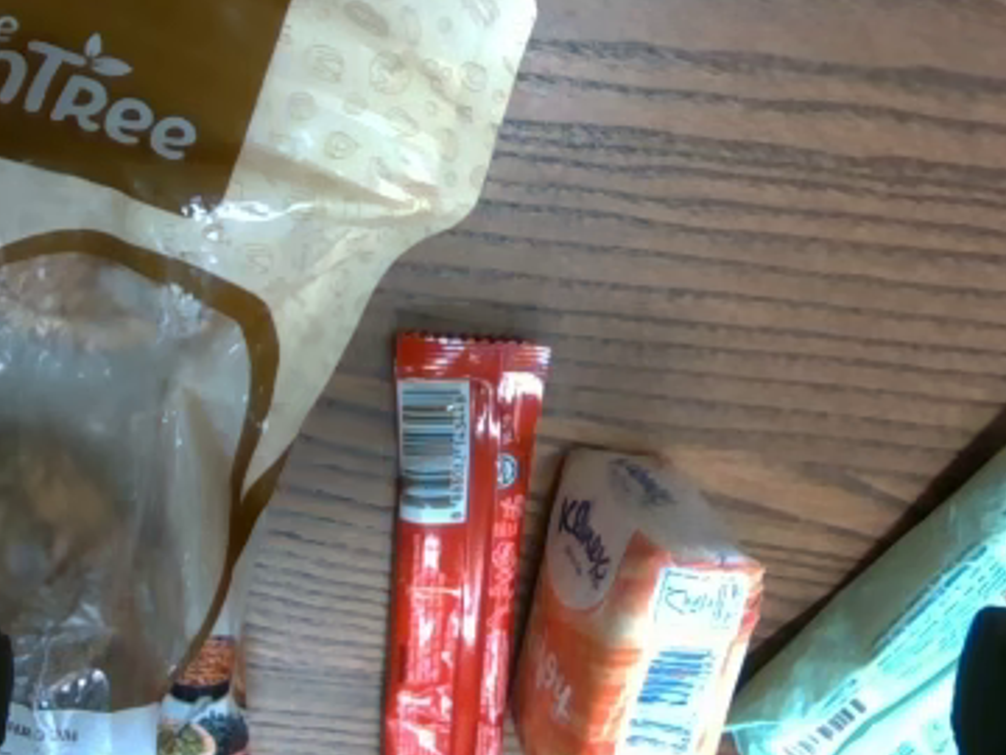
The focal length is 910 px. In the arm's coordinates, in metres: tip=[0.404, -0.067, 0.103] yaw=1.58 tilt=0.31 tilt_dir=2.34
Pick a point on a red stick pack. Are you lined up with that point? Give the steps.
Red stick pack: at (465, 378)
Going straight down, the gripper lands at: (352, 370)
Error right in the image ≈ 0.024 m
Error up in the image ≈ 0.000 m
Image right, in the arm's axes = (cos(yaw), sin(yaw)) = (cos(1.58), sin(1.58)) = (-0.009, 1.000)
Image up, in the arm's axes = (-sin(yaw), cos(yaw)) = (-1.000, -0.009)
Move = error right · image right + error up · image up = 0.024 · (-0.009, 1.000) + 0.000 · (-1.000, -0.009) = (0.000, 0.024) m
Goal = tip + move = (0.404, -0.067) + (0.000, 0.024) = (0.404, -0.043) m
Length of the move = √(0.000² + 0.024²) = 0.024 m
Lined up (within 0.02 m)? 0.024 ≥ 0.02, so no
